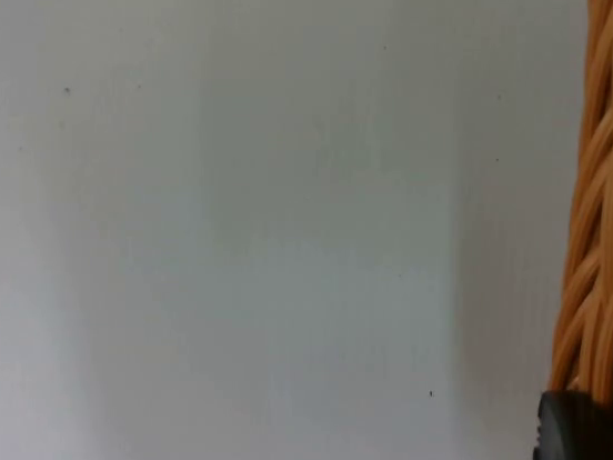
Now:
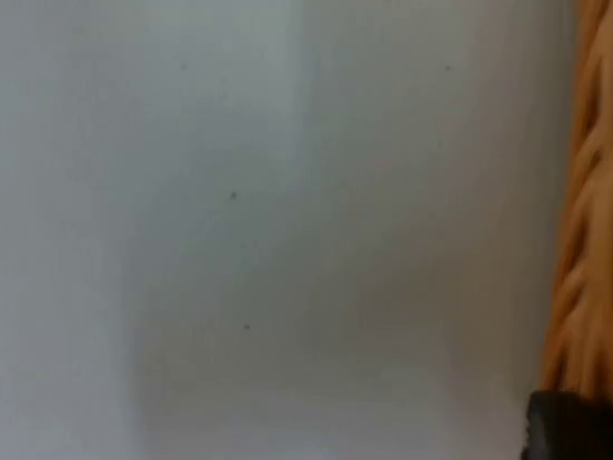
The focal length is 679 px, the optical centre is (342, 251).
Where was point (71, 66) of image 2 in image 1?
[451, 36]
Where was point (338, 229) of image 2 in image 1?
[547, 120]
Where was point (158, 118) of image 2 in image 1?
[480, 61]
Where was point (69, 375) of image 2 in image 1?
[433, 182]
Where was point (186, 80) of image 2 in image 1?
[492, 44]
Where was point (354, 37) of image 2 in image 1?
[561, 25]
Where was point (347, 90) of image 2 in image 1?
[556, 51]
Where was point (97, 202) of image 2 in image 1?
[453, 100]
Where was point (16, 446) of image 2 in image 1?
[409, 215]
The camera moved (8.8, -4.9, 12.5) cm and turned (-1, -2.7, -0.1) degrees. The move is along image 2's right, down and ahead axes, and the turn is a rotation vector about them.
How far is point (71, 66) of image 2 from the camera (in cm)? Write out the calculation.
In image 1: (451, 36)
Lens distortion: small
Without the rotation = (451, 36) rotated by (1, 2.7, 0.1) degrees = (485, 21)
Parallax in x = 485 - 71 = 414 px
Pixels from centre = 485 - 342 = 143 px
Depth = (focal length * move right - pixels from centre * move ahead) / parallax = (679 * 8.8 - 143 * 12.5) / 414 = (5975.2 - 1787.5) / 414 = 4187.7 / 414 = 10.1 cm
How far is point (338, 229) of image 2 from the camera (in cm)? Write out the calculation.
In image 1: (547, 120)
Lens distortion: small
Without the rotation = (547, 120) rotated by (1, 2.7, 0.1) degrees = (583, 106)
Parallax in x = 583 - 338 = 245 px
Pixels from centre = 583 - 342 = 241 px
Depth = (focal length * move right - pixels from centre * move ahead) / parallax = (679 * 8.8 - 241 * 12.5) / 245 = (5975.2 - 3012.5) / 245 = 2962.7 / 245 = 12.1 cm
